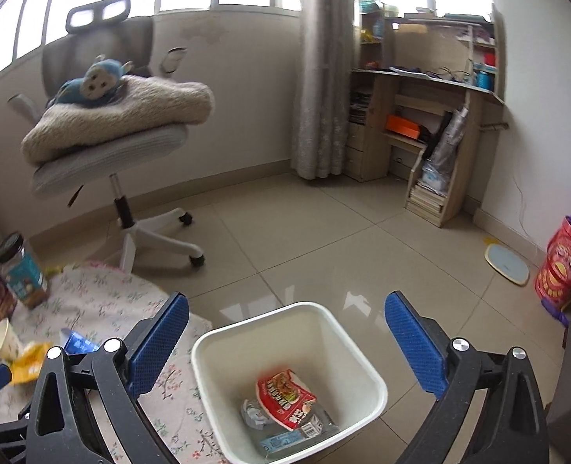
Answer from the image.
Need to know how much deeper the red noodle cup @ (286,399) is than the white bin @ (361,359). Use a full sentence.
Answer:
How much farther the red noodle cup @ (286,399) is than the white bin @ (361,359) from the camera: 89mm.
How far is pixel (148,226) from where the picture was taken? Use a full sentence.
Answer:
Judging by eye, pixel (148,226) is 833mm from the camera.
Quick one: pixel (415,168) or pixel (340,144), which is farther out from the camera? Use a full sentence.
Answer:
Checking pixel (340,144) against pixel (415,168), the farther from the camera turns out to be pixel (340,144).
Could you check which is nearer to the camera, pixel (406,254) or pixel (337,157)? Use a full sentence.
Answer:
Of pixel (337,157) and pixel (406,254), the one nearer the lens is pixel (406,254).
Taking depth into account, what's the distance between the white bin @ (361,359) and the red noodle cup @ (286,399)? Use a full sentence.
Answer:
The white bin @ (361,359) and the red noodle cup @ (286,399) sit about 196mm from each other.
